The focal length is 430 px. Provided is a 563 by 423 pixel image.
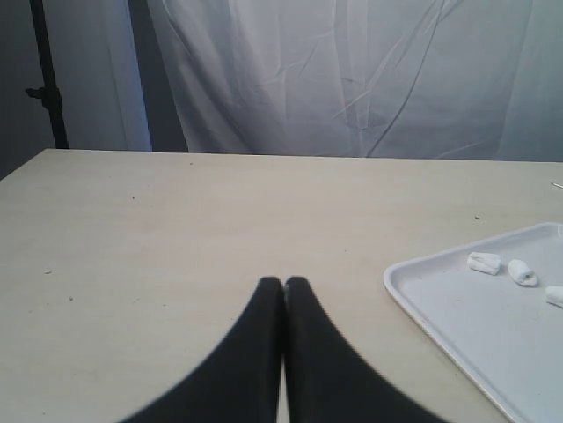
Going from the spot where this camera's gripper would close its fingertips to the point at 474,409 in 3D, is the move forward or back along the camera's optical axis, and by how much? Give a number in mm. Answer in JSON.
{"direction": "forward", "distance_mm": 182}

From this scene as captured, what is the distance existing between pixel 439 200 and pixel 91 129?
2.210 ft

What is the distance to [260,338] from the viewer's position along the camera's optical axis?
0.275ft

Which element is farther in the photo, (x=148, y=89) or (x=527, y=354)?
(x=148, y=89)

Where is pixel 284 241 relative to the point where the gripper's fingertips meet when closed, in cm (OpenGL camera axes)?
(0.3, -2.3, -35.9)

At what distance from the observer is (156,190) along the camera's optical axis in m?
0.583

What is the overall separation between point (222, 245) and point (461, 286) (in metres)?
0.243

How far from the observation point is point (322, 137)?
0.816m

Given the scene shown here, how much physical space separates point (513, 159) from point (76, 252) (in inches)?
29.05

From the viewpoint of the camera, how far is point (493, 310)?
1.256ft

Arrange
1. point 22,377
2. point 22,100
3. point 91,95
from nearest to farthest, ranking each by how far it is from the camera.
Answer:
point 22,377 < point 22,100 < point 91,95

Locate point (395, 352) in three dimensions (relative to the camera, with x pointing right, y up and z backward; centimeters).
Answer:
(9.1, -12.7, -34.5)

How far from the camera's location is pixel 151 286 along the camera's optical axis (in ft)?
1.349

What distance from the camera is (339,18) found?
710 millimetres

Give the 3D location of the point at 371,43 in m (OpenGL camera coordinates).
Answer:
(0.152, 0.246, -0.723)

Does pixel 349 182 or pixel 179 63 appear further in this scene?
pixel 179 63

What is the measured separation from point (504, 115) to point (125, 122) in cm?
74.1

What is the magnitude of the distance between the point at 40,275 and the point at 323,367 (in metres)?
0.429

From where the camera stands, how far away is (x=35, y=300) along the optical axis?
39.5cm

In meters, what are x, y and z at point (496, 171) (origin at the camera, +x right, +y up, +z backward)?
(0.320, 0.030, -0.646)

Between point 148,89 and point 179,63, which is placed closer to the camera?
point 179,63

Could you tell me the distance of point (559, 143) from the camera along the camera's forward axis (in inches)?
30.62

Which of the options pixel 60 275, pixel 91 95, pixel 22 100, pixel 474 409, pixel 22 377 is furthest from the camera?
pixel 91 95

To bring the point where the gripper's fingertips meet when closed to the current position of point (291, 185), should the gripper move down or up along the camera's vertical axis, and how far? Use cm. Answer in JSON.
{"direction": "up", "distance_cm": 4.1}

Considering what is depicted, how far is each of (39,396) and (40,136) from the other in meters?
0.597

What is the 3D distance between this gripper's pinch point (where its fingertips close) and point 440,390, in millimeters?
252

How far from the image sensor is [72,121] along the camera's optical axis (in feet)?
2.722
